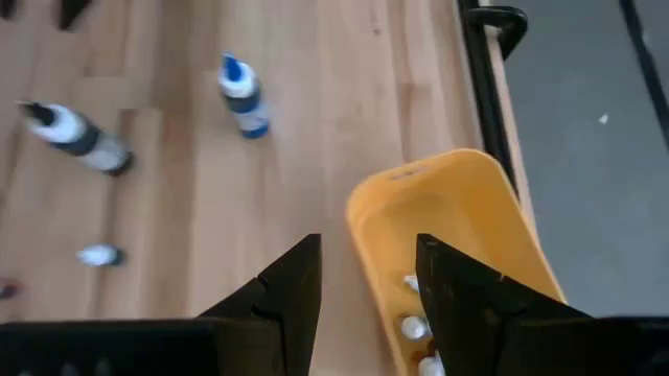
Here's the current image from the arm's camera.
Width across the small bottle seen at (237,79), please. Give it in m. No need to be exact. ~0.03 meters.
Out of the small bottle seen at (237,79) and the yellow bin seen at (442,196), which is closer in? The small bottle.
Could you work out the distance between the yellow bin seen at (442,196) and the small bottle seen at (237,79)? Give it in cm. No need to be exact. ~23 centimeters.
